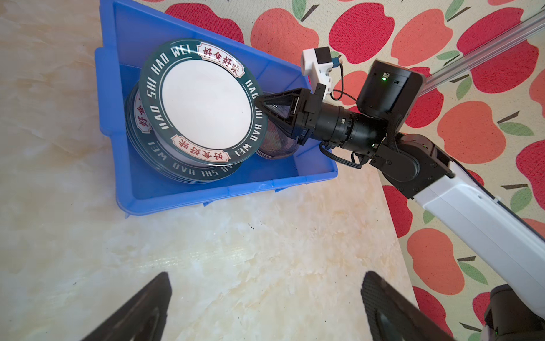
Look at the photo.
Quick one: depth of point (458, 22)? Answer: ~532 millimetres.
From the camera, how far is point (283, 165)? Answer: ~449 millimetres.
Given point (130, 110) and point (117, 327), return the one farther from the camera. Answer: Point (130, 110).
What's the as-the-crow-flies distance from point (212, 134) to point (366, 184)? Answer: ~573 millimetres.
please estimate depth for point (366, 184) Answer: ~679 millimetres.
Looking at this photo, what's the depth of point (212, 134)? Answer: ~286 millimetres.
